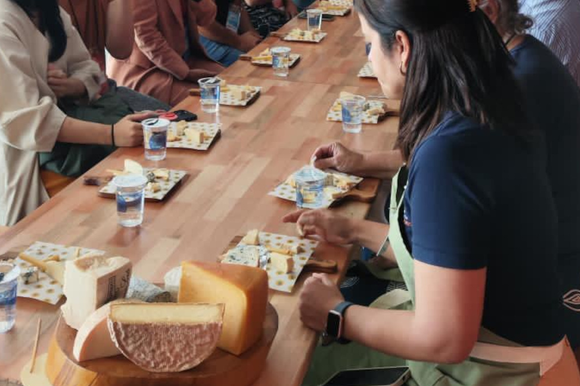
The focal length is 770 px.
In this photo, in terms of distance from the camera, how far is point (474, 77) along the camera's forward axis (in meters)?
1.35

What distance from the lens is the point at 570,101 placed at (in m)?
1.76

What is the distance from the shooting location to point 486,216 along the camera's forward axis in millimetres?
1277

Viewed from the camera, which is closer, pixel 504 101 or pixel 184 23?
pixel 504 101

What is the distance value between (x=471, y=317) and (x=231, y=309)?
0.41 meters

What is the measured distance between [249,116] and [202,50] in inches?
70.6

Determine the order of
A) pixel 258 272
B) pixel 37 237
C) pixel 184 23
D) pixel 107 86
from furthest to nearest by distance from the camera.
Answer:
pixel 184 23, pixel 107 86, pixel 37 237, pixel 258 272

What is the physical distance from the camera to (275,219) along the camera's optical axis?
6.01 feet

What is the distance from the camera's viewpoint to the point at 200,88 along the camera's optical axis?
2.64 meters

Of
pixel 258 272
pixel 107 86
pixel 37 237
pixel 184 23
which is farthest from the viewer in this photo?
pixel 184 23

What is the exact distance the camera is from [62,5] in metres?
3.09

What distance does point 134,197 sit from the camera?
1742mm

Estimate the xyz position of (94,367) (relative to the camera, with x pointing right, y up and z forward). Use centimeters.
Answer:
(-28, -25, 110)

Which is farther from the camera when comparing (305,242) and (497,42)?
(305,242)

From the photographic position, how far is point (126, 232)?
5.67ft

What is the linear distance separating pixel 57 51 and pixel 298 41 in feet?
4.53

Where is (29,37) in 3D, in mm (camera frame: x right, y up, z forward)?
(-826, 494, 2415)

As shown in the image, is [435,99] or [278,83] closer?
[435,99]

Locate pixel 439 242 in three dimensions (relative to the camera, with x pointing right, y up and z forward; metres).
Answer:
(0.25, -0.08, 1.26)

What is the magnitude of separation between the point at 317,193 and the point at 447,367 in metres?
0.58

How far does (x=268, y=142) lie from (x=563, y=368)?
1119 millimetres

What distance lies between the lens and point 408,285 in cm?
154

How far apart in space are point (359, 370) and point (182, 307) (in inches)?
25.1
